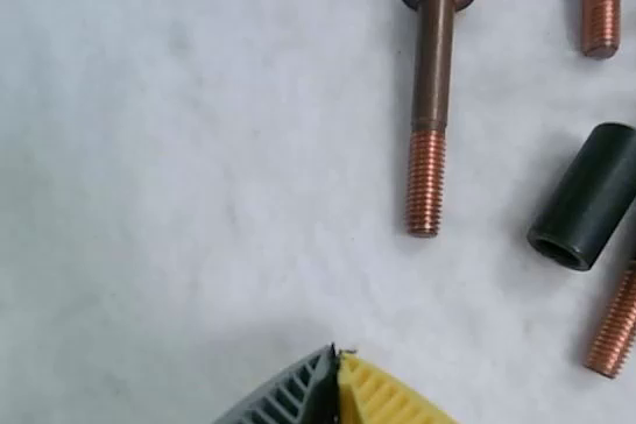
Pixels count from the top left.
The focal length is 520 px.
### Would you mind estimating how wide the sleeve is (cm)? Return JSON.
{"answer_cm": 1.8}

